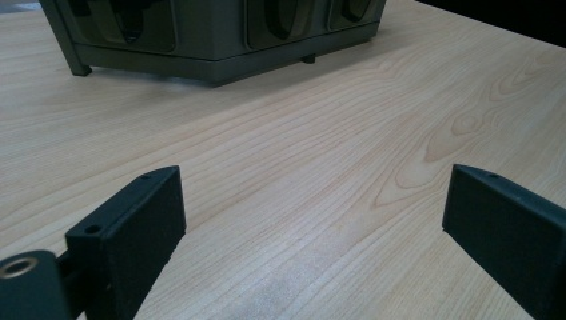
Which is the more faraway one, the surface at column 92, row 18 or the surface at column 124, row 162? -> surface at column 92, row 18
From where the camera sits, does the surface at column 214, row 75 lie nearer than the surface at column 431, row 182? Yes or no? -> No.
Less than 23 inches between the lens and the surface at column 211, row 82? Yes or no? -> Yes.
